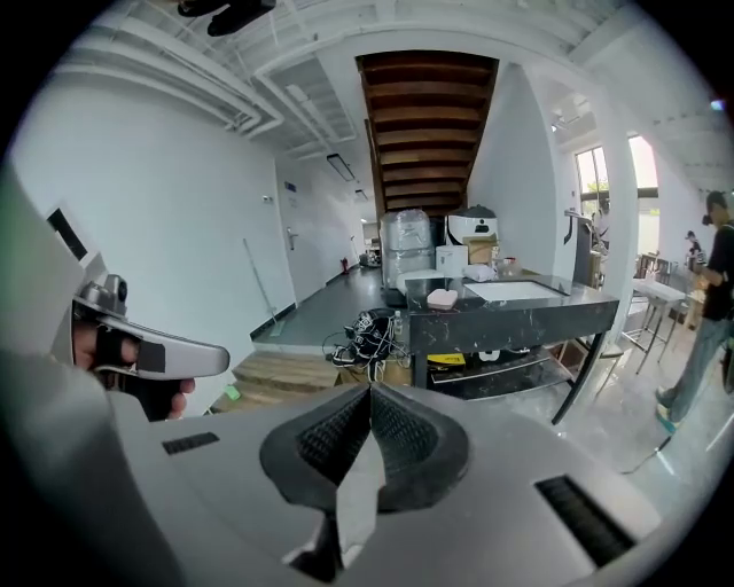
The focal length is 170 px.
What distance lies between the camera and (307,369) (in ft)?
4.180

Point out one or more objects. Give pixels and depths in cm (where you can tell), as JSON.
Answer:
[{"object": "wooden staircase", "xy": [426, 110]}, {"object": "dark marble-topped desk", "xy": [505, 307], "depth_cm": 48.9}]

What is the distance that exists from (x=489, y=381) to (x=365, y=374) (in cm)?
76.1

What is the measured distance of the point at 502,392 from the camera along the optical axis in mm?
684

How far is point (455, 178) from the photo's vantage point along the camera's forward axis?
2123 millimetres

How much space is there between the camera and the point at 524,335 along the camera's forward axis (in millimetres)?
476

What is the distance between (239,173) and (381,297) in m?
2.305

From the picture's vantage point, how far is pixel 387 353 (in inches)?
46.74

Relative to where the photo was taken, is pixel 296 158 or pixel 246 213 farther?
pixel 296 158

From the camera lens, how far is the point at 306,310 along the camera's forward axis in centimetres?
227.0

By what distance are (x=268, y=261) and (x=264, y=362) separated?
115.8 cm

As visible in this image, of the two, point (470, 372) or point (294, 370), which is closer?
point (470, 372)

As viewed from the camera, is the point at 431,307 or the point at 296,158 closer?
the point at 431,307

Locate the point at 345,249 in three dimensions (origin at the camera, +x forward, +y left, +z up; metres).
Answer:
(4.605, 0.733, 1.192)

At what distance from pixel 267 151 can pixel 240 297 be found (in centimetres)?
189.6

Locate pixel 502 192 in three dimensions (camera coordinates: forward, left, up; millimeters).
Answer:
(1433, -1375, 1073)

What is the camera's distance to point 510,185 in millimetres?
1280

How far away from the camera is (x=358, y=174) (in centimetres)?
382.9
